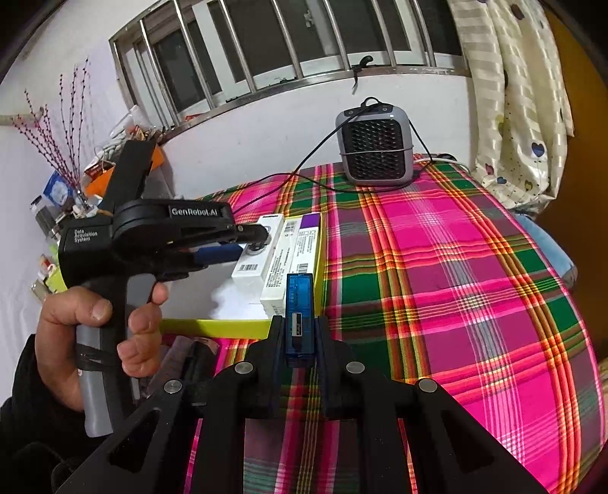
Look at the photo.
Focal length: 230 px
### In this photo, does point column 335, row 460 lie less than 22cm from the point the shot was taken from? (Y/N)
Y

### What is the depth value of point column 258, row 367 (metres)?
about 0.081m

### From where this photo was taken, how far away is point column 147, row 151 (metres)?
about 0.139m

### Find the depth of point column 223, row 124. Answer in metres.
about 0.601m

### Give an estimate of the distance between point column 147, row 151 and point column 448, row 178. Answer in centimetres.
about 43.1cm

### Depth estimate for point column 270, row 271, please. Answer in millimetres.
about 218mm

